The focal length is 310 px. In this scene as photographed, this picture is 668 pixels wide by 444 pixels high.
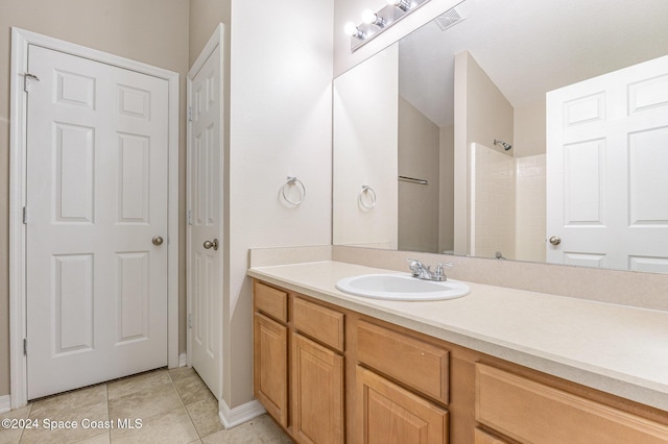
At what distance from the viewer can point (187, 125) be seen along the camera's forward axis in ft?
7.27

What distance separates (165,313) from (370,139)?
181 cm

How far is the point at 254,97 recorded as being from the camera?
163cm

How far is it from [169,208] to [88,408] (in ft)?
4.00

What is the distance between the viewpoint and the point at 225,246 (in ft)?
5.20

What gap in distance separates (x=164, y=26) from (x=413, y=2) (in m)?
1.72

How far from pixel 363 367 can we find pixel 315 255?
95 cm

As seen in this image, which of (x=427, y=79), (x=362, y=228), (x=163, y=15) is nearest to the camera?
(x=427, y=79)

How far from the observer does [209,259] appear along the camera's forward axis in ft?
6.04

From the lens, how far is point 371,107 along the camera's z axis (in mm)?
1817

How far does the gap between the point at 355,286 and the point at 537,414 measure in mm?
767

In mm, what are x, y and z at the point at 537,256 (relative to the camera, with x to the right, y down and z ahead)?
(714, 123, 1088)

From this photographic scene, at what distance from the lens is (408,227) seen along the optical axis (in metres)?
1.60

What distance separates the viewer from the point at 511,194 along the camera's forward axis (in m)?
1.17

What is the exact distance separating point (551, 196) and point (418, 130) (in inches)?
27.5

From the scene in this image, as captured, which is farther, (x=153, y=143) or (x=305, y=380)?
(x=153, y=143)

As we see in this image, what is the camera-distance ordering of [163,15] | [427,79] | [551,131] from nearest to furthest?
[551,131] → [427,79] → [163,15]

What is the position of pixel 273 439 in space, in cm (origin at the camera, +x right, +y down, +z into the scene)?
(-28, 103, 146)

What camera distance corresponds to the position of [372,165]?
1.82 m

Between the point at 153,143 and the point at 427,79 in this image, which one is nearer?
the point at 427,79

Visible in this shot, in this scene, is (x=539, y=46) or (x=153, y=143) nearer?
(x=539, y=46)

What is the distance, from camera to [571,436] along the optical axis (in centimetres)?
55

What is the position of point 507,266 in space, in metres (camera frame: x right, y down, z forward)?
(0.65, 0.17, 1.16)
